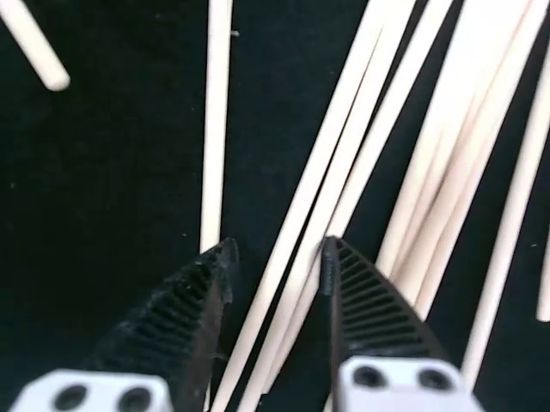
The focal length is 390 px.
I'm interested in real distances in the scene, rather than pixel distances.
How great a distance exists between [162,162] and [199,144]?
0.043ft

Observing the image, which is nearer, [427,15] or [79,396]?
[79,396]

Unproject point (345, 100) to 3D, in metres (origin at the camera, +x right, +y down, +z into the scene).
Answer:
(0.023, -0.030, 0.119)

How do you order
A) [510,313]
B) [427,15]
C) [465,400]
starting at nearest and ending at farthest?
[465,400], [427,15], [510,313]

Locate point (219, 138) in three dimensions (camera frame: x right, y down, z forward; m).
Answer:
(-0.016, -0.019, 0.121)

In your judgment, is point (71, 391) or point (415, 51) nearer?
point (71, 391)

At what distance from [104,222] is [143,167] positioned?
0.024m

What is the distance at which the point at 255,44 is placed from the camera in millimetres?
113

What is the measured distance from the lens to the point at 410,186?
128mm

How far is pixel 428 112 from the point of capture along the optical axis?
0.397 ft

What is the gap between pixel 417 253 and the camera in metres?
0.135

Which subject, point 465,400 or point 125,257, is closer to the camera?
point 465,400

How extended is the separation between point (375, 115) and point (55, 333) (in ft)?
0.444

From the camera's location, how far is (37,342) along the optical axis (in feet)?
0.470

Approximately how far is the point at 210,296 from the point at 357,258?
0.140ft

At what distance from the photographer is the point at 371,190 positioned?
0.426ft

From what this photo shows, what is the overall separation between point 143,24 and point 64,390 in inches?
3.61

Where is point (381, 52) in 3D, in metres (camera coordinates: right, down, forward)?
(0.033, -0.043, 0.115)

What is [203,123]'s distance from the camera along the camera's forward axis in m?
0.119

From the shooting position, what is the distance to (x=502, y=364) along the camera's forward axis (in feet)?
0.506

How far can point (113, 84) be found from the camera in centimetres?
11.3

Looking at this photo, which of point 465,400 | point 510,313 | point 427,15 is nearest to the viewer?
point 465,400

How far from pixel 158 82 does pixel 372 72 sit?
6.3 centimetres
